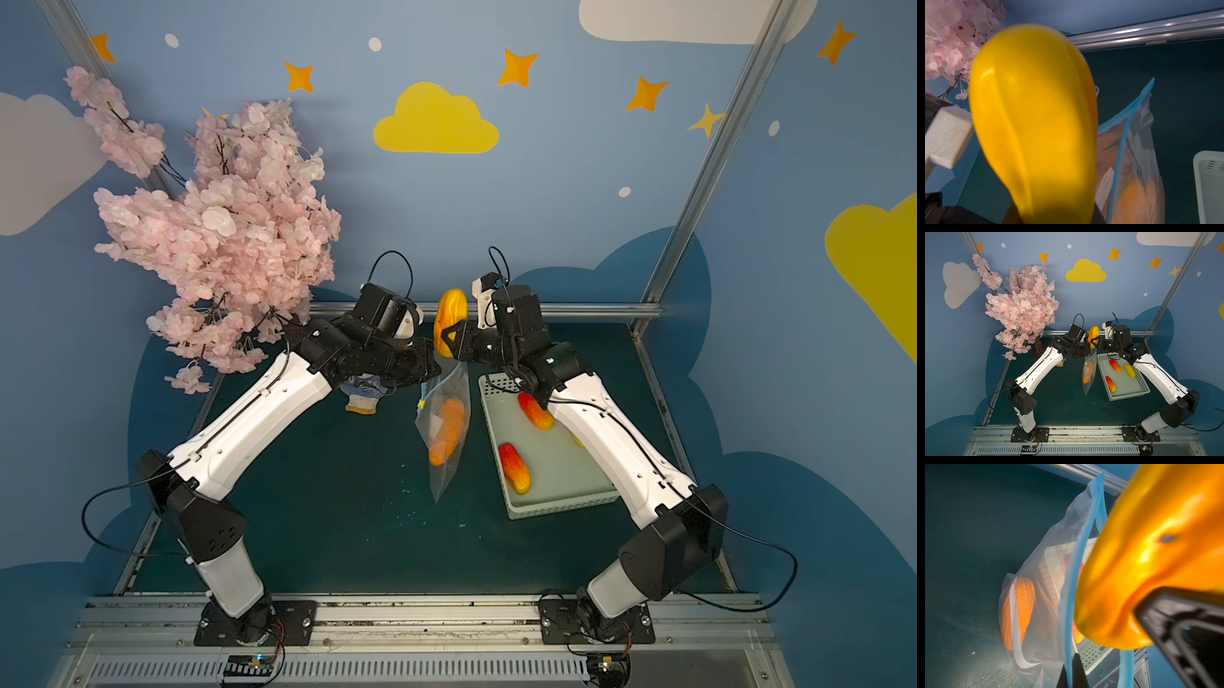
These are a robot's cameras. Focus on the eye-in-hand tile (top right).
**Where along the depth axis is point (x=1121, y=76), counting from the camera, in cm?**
Roughly 49.4cm

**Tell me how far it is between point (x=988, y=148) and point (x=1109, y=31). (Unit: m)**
Roughly 0.463m

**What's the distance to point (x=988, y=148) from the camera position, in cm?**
Roughly 5.8cm

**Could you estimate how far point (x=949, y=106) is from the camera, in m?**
Roughly 0.088m

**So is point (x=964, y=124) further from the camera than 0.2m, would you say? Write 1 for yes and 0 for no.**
0

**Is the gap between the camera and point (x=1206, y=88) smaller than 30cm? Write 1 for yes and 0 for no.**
0

